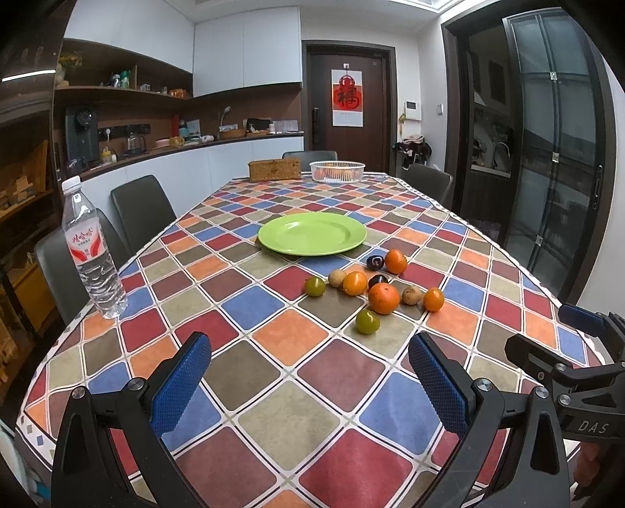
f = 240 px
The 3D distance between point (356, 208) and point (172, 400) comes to 677 millimetres.
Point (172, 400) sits 67 millimetres from the camera.
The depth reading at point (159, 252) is 476 millimetres.
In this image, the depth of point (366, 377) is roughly 216 millimetres.
